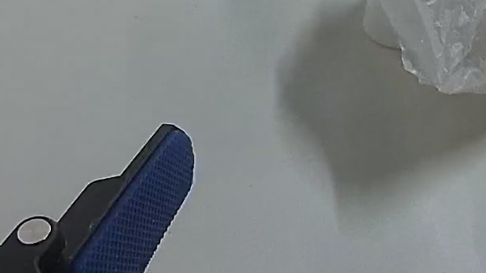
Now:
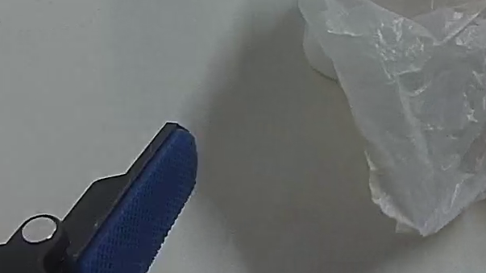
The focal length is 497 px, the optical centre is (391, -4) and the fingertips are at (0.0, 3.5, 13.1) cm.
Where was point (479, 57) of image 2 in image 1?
out of view
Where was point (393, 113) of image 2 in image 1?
[413, 16]
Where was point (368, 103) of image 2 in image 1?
[397, 12]
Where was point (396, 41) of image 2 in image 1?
out of view
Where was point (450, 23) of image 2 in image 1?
out of view
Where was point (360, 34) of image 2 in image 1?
out of view
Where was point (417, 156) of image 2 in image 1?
[432, 44]
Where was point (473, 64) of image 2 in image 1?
out of view
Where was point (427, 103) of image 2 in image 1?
[436, 11]
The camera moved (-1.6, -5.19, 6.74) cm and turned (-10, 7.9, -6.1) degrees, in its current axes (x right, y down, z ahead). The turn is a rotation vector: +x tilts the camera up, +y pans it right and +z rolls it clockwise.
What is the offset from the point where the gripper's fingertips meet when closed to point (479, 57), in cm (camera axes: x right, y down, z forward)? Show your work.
In image 1: out of view, so can't triangulate
Depth by eye ≈ 13.7 cm
Right of the camera = (x - centre x) * depth / focal length = (479 - 391) * 13.7 / 497 = 2.4 cm
Down from the camera = (y - centre y) * depth / focal length = (57 - (-4)) * 13.7 / 497 = 1.7 cm
Offset = (right, down, depth) - fingertips = (2.4, 1.7, 13.7) - (0.0, 3.5, 13.1) = (2.4, -1.8, 0.6) cm
Is that point where the fingertips would close? maybe
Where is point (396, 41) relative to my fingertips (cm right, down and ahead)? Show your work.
In image 1: out of view, so can't triangulate
Depth by eye ≈ 13.0 cm
Right of the camera = (x - centre x) * depth / focal length = (396 - 391) * 13.0 / 497 = 0.1 cm
Down from the camera = (y - centre y) * depth / focal length = (41 - (-4)) * 13.0 / 497 = 1.2 cm
Offset = (right, down, depth) - fingertips = (0.1, 1.2, 13.0) - (0.0, 3.5, 13.1) = (0.1, -2.3, -0.1) cm
Is that point where the fingertips would close? no
